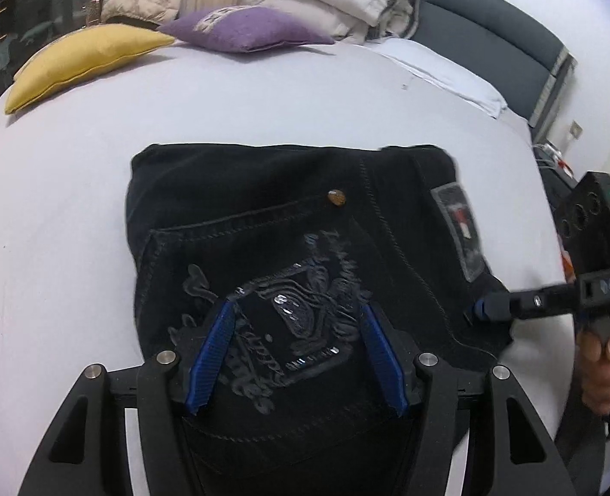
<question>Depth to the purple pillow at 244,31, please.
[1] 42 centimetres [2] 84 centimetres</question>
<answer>1</answer>
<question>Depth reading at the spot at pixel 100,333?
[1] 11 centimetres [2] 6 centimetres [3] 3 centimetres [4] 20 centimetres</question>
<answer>1</answer>
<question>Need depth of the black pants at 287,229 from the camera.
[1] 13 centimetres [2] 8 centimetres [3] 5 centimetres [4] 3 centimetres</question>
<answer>1</answer>
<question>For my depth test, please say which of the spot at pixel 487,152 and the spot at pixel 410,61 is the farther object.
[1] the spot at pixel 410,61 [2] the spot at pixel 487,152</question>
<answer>1</answer>
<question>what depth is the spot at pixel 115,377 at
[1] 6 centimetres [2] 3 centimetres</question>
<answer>1</answer>
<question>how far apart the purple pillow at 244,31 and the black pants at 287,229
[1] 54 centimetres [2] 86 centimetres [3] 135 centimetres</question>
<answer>1</answer>
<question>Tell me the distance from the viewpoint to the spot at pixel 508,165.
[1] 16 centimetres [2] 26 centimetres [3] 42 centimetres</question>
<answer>3</answer>
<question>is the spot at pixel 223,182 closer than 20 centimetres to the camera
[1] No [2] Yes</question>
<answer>2</answer>
